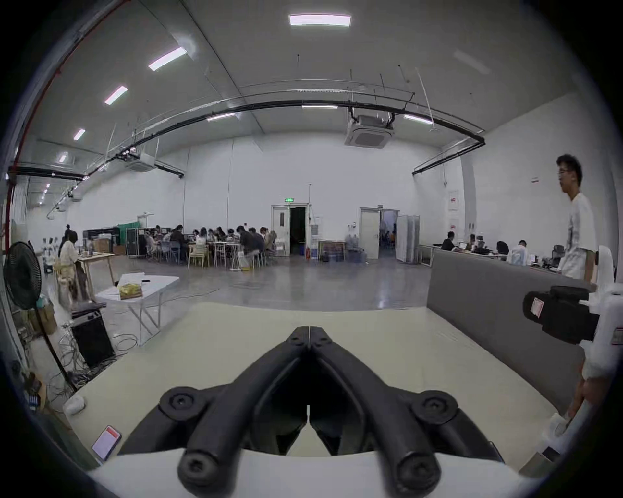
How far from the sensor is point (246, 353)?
812 mm

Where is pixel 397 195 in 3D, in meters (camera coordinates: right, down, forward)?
(3.685, -2.332, 7.174)

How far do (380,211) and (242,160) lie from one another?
6.306m

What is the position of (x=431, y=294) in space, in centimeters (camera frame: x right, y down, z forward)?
(100.3, 37.2, 130.8)

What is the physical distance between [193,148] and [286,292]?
8570 millimetres

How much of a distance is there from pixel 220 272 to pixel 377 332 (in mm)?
4456

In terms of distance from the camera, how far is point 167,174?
6987mm

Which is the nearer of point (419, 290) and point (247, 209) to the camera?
point (419, 290)

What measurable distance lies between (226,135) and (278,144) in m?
2.432

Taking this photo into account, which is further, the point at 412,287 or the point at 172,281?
the point at 412,287

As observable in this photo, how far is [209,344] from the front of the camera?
32.88 inches

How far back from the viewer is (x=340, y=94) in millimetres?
4177

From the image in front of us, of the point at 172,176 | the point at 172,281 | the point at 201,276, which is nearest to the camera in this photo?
the point at 172,281

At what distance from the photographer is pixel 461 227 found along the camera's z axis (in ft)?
19.819

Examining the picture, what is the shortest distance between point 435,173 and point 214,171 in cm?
1020.0

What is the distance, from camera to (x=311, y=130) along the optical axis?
6745 mm

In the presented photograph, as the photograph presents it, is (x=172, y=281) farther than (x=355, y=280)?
No

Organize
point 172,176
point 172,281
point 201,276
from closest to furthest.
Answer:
point 172,281 < point 201,276 < point 172,176

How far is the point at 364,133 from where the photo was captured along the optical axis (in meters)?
3.453

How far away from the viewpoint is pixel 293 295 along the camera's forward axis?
314.0cm

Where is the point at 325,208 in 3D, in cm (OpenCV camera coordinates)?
(56.3, -166.7, 725.9)

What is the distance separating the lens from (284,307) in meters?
2.593

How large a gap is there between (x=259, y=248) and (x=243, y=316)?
3981mm
